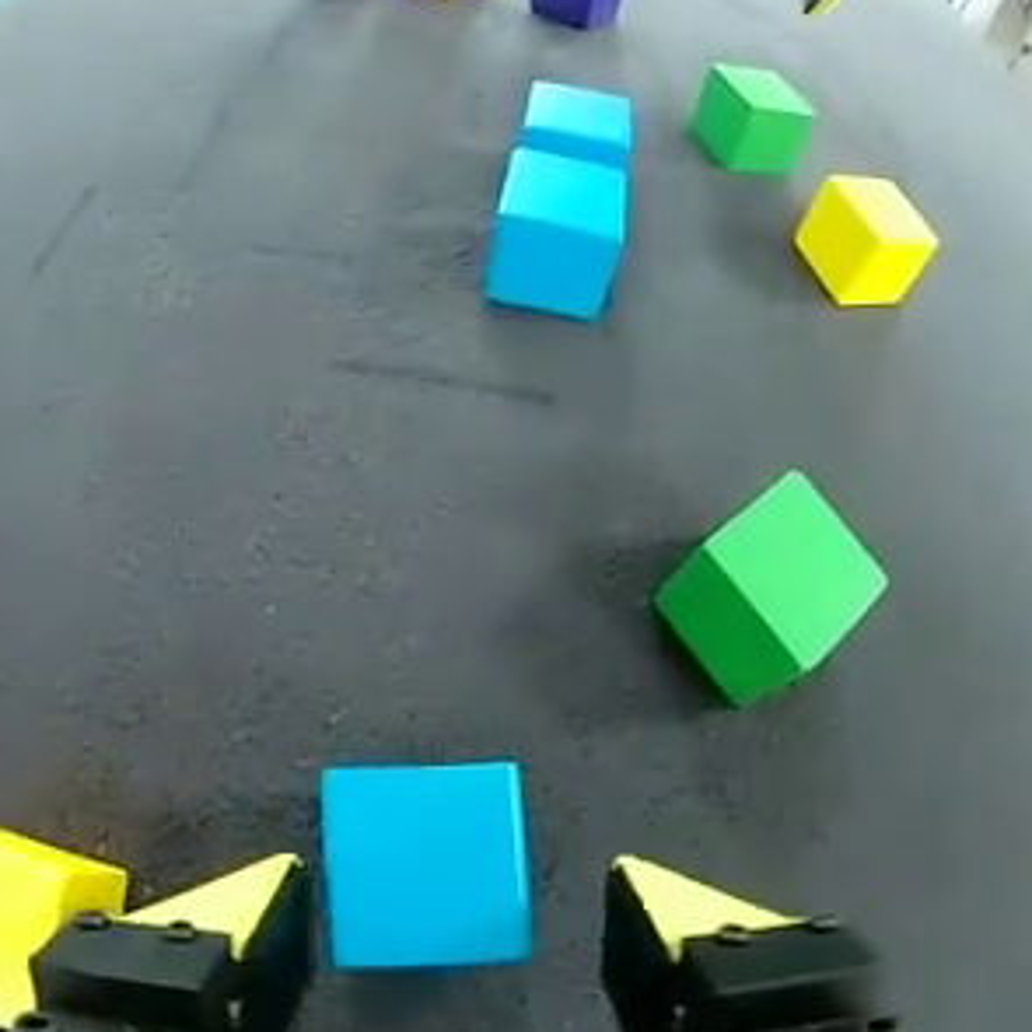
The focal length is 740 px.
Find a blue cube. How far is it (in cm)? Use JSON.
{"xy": [425, 837], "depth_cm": 10.0}
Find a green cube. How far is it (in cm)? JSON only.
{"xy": [781, 582], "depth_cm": 12.5}
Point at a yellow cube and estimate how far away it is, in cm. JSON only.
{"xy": [865, 243], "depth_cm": 17.4}
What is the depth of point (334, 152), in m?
0.204
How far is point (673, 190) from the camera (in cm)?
21.0
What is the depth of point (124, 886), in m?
0.121
